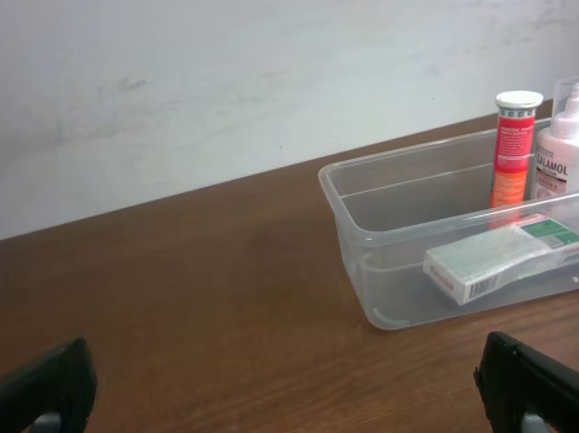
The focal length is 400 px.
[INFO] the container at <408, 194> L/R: right
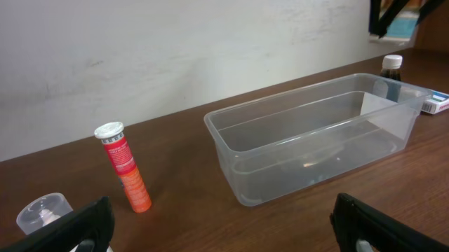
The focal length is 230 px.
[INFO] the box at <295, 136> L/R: right
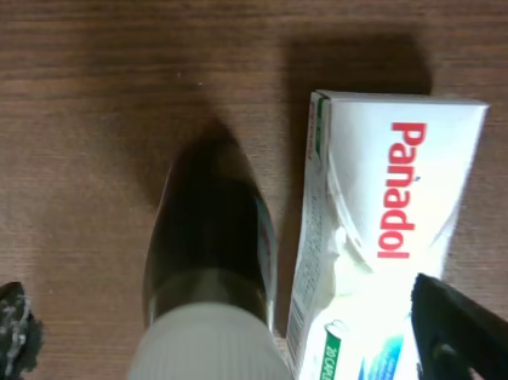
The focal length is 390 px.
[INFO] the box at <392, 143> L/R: right
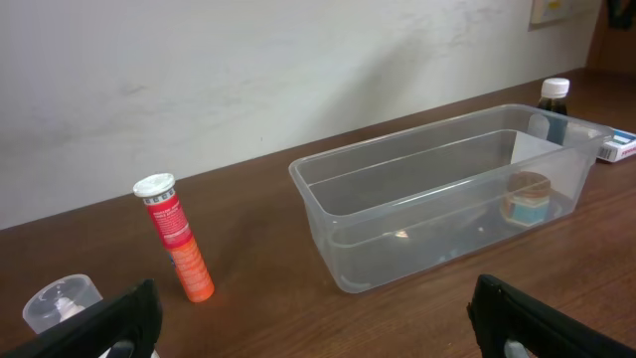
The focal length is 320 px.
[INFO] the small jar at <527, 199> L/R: right
